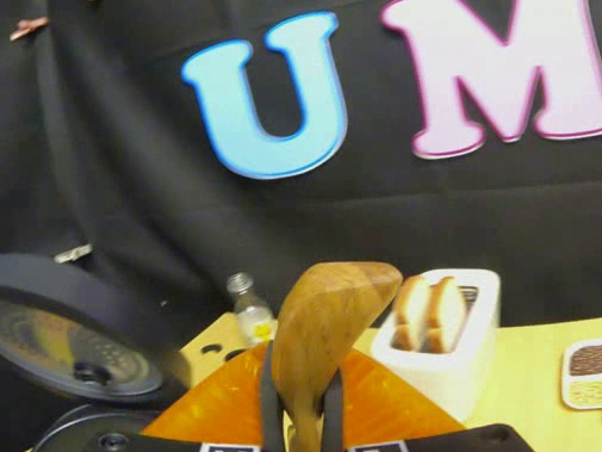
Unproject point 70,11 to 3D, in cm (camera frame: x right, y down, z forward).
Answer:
(-59.6, -58.9, 68.9)

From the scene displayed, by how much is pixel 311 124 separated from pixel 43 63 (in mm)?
741

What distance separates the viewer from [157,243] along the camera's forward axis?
0.867 m

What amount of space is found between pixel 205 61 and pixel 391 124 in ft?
1.254

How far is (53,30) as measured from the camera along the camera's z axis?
28.09 inches

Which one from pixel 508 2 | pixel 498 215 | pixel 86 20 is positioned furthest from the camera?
pixel 86 20

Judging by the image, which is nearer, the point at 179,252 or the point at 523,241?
the point at 523,241

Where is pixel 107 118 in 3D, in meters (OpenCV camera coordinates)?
(-0.444, -0.263, 0.759)

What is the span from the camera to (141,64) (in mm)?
699

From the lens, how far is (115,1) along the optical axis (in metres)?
0.650

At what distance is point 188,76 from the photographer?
68.0 centimetres

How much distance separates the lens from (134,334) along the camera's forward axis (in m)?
0.273

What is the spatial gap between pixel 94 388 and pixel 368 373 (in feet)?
1.287

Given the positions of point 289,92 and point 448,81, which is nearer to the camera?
point 448,81

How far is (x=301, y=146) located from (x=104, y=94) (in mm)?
484

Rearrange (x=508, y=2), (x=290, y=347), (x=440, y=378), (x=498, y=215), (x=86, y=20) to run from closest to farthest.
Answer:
(x=290, y=347) < (x=440, y=378) < (x=508, y=2) < (x=498, y=215) < (x=86, y=20)

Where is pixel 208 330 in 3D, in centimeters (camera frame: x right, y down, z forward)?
(-20.7, 27.5, 82.1)

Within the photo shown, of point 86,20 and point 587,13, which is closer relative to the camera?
point 587,13

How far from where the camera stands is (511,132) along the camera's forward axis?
0.526 m

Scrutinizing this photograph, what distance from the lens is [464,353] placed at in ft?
1.232

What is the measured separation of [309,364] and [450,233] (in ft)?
1.927

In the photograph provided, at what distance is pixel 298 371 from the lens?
104 mm

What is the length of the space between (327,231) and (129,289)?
58.1 centimetres
